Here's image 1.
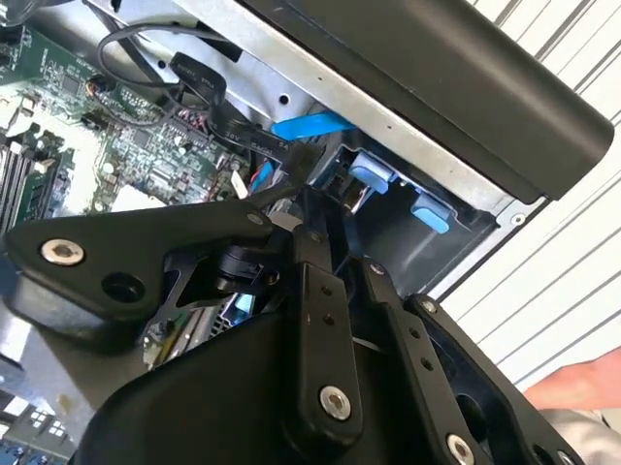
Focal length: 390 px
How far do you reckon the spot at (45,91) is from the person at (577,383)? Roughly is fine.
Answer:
approx. 69 cm
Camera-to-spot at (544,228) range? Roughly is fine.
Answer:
approx. 32 cm
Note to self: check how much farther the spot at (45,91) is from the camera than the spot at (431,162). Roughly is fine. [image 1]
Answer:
approx. 15 cm
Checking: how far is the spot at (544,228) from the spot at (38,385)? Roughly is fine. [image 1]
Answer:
approx. 36 cm
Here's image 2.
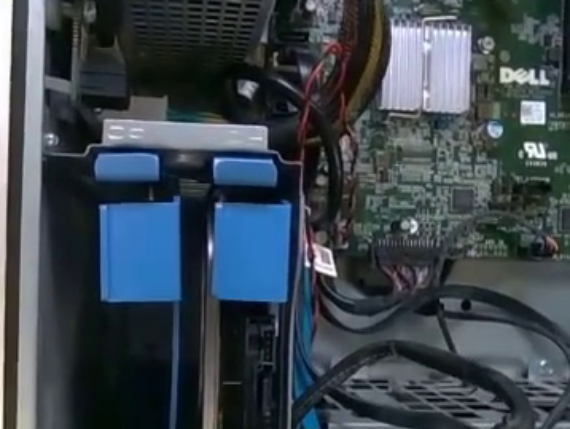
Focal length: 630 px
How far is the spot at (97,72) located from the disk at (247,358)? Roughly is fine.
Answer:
approx. 9 cm
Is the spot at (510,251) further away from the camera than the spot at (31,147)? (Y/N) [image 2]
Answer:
Y
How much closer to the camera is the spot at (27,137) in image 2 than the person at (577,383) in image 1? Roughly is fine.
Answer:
38 cm
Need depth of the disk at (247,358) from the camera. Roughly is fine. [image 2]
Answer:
approx. 17 cm
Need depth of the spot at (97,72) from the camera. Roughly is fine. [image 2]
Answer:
approx. 18 cm
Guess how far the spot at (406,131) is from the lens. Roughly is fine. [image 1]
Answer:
approx. 13 cm
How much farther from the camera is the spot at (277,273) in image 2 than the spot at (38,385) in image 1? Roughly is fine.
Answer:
10 cm
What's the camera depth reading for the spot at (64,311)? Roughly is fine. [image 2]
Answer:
approx. 19 cm
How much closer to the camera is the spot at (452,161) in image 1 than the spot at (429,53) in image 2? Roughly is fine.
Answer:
18 cm
